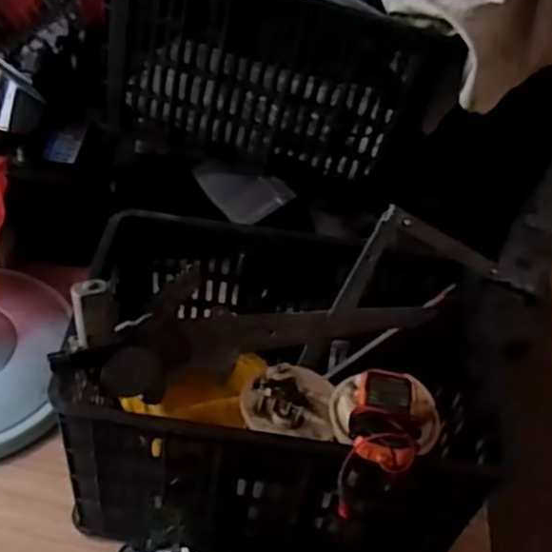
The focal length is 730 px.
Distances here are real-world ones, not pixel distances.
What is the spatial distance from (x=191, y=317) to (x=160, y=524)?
263 millimetres

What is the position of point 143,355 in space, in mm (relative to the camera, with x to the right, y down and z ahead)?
(-151, 90, 810)

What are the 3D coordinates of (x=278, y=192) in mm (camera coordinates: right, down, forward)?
(2, -124, 1130)

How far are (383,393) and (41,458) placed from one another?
0.522 m

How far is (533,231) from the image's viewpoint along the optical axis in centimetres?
132.8

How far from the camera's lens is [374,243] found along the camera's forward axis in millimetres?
891

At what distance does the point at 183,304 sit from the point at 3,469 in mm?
410

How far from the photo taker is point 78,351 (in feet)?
2.473

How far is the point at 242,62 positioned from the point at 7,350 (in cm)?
57.0

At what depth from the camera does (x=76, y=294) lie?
2.391ft

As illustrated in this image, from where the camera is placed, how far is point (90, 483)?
842 mm

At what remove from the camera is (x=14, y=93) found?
1.207m

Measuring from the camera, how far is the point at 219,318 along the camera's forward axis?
829 mm

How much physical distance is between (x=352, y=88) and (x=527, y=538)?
2.212ft

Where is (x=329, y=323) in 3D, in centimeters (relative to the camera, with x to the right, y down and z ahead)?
(6.6, 6.0, 91.5)

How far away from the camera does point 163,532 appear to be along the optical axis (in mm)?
859

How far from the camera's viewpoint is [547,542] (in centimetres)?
102.7
